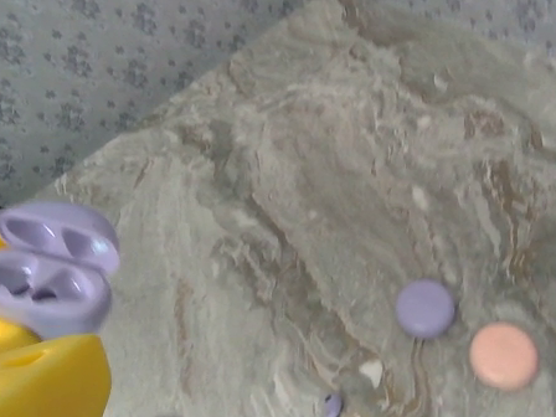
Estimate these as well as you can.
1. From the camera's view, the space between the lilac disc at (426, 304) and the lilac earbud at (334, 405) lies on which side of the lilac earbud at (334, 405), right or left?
right
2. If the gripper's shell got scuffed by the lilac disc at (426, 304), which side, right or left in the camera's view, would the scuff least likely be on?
left
